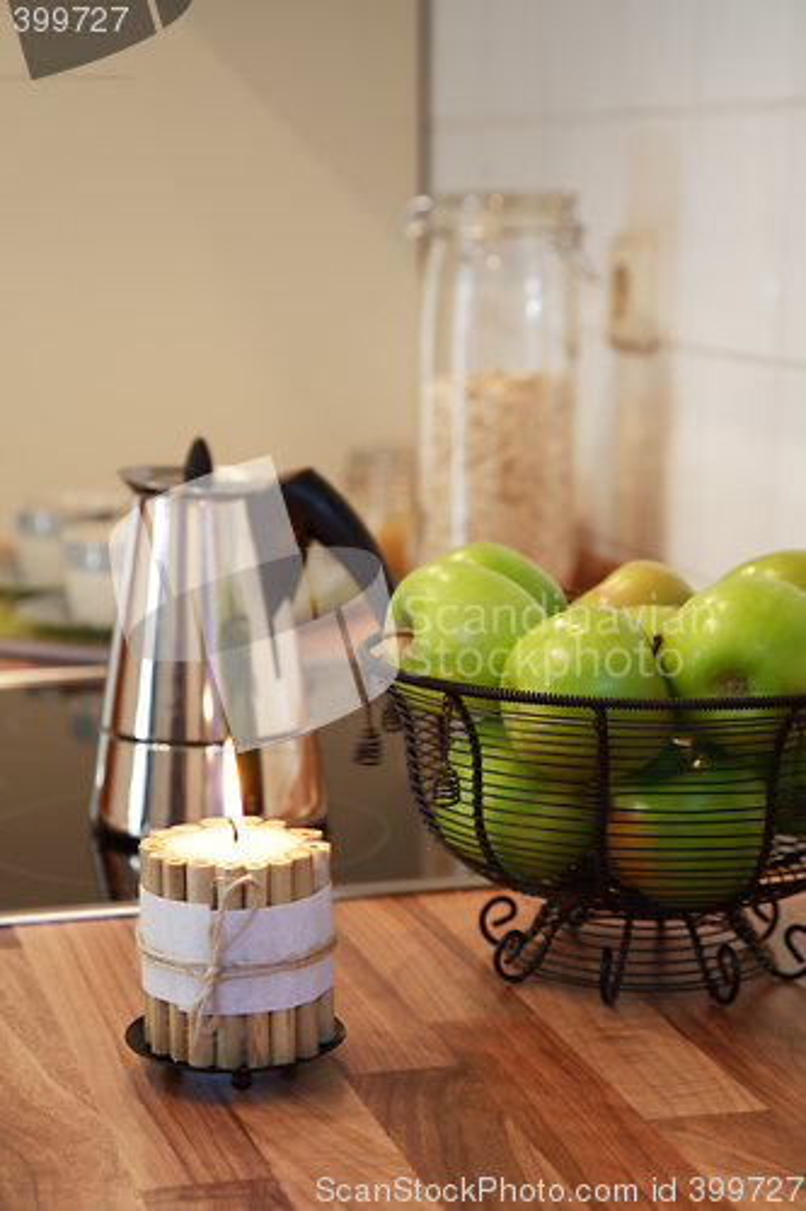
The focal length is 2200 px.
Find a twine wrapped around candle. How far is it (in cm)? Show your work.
Position in the image: (223, 970)
Edges: (170, 970), (335, 936)
Size in the image = √((335 - 170)² + (970 - 936)²) = 168 px
Real size ≈ 6.4 cm
Depth = focal length × real size / size in the image = 2200 × 6.4 / 168 = 83.8 cm
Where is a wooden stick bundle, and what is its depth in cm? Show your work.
Position in the image: (262, 892)
Edges: (223, 822), (243, 1064)
Size in the image = √((243 - 223)² + (1064 - 822)²) = 243 px
Real size ≈ 9.4 cm
Depth = focal length × real size / size in the image = 2200 × 9.4 / 243 = 85.1 cm
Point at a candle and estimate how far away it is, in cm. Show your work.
Position in the image: (235, 938)
Edges: (228, 742), (240, 1064)
Size in the image = √((240 - 228)² + (1064 - 742)²) = 322 px
Real size ≈ 12.4 cm
Depth = focal length × real size / size in the image = 2200 × 12.4 / 322 = 84.7 cm
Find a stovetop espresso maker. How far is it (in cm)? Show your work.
Position in the image: (231, 640)
Edges: (182, 819), (269, 461)
Size in the image = √((269 - 182)² + (819 - 461)²) = 368 px
Real size ≈ 19.3 cm
Depth = focal length × real size / size in the image = 2200 × 19.3 / 368 = 115.4 cm
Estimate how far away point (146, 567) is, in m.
1.156
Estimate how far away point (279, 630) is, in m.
1.169
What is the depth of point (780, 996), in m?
0.950
